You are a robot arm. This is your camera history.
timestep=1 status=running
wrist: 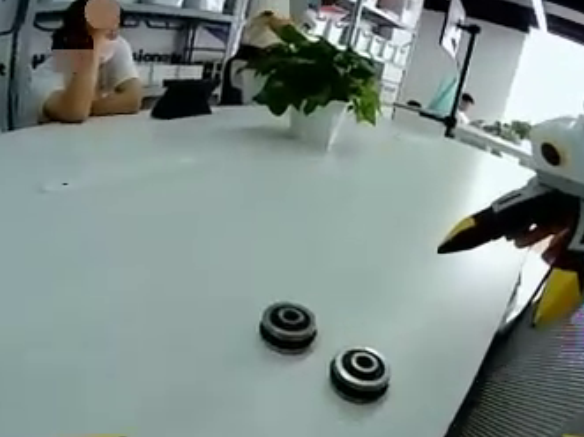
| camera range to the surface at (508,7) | 4499 mm. |
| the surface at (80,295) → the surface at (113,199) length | 221 mm. |
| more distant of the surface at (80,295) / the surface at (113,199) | The surface at (113,199). |
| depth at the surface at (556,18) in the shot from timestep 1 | 3890 mm. |
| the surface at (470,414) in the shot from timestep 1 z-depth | 237 mm. |
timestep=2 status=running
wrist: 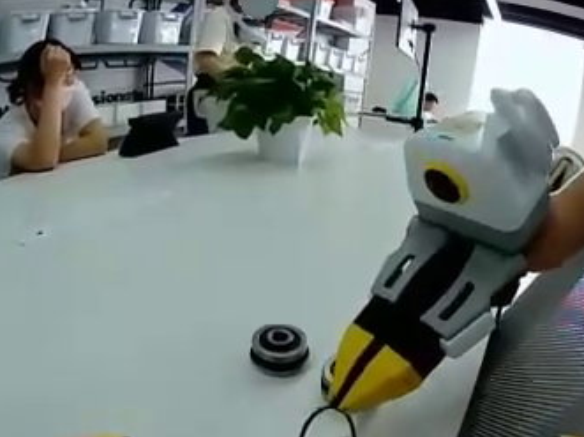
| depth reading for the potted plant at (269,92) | 894 mm. |
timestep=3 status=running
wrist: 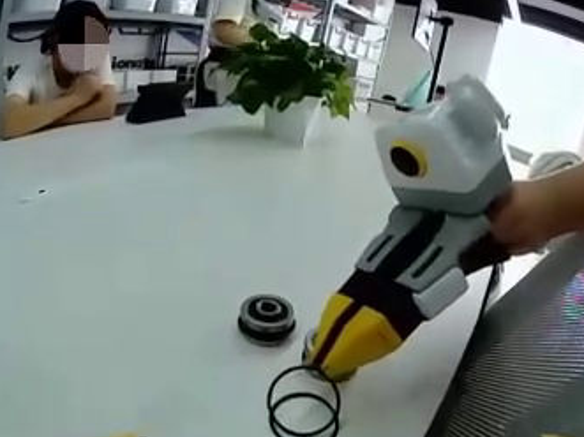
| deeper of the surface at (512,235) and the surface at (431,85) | The surface at (431,85). |
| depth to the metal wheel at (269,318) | 267 mm. |
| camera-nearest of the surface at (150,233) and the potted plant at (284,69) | The surface at (150,233). |
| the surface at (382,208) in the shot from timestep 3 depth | 588 mm. |
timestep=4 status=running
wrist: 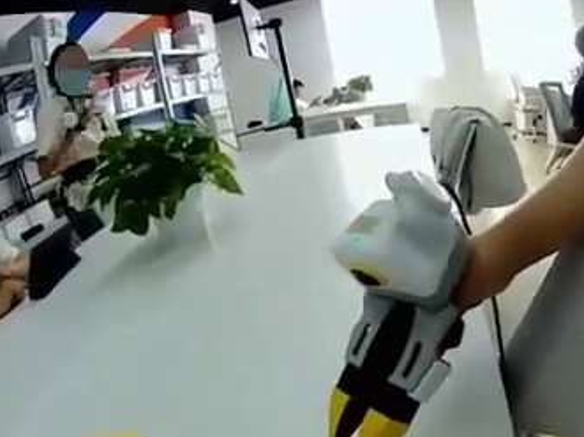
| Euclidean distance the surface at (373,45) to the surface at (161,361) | 5787 mm. |
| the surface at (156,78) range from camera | 3369 mm. |
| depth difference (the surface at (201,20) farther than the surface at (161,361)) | 4171 mm. |
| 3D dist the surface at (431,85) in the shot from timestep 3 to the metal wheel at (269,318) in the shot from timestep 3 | 2192 mm. |
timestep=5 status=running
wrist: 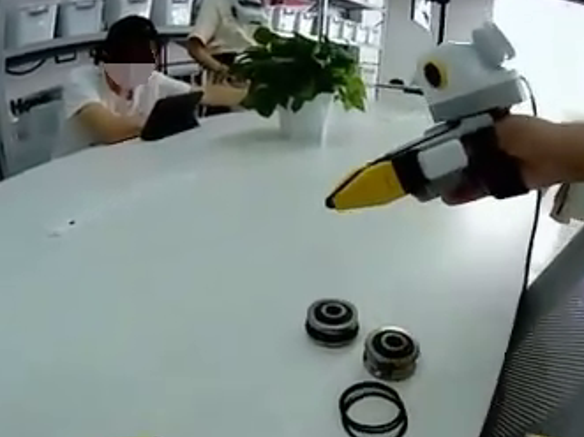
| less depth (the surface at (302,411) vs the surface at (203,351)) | The surface at (302,411). |
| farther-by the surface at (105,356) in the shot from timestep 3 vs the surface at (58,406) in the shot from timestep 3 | 48 mm. |
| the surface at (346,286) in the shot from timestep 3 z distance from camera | 240 mm. |
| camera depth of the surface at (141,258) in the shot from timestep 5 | 414 mm. |
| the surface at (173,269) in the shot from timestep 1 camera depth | 350 mm. |
